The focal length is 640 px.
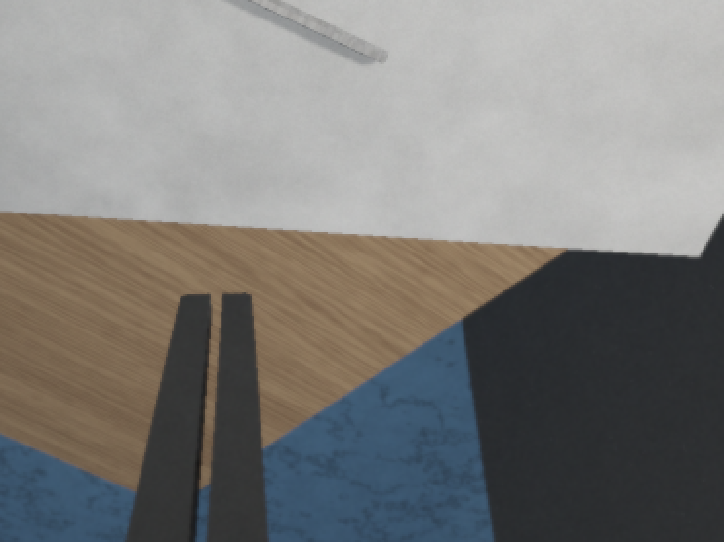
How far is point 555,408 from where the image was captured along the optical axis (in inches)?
28.55

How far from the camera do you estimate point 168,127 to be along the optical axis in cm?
23.6

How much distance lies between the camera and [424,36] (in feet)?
0.697

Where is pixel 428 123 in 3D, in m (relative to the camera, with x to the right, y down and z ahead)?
(0.023, -0.054, 0.236)

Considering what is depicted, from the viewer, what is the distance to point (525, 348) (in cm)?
79.9

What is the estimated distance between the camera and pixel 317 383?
34.9cm

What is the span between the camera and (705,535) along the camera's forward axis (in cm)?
55.9

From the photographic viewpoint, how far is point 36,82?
0.221 meters

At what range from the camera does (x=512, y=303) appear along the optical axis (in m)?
0.855

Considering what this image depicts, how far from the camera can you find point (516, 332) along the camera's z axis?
2.704 ft

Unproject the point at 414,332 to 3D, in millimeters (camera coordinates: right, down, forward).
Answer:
(23, 29, 318)
